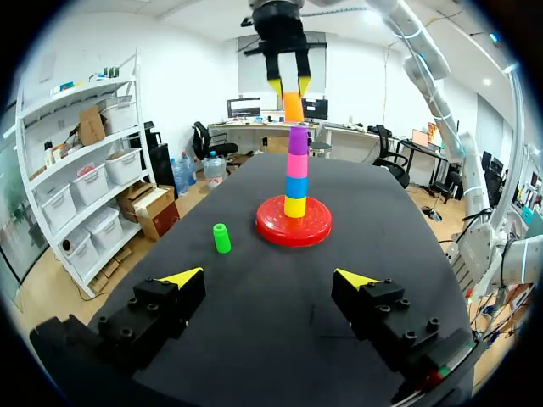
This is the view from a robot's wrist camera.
Input: What's the as-the-crow-flies distance from the point at (344, 141) to the point at (220, 171) in meters?
Output: 2.01
Input: quick q: the point at (298, 103) under 0.4m from the cam? Write 1 for yes and 0 for no.
Output: 1
Input: For the log: distance between the point at (412, 193) and the point at (331, 97) in meters?
Output: 2.16
Input: Tell me if the point at (344, 233) is farther away than the point at (220, 171). Write 1 for yes and 0 for no.
Output: 0
Input: Distance from the point at (344, 233) to the point at (413, 107) in meters?
Output: 3.47
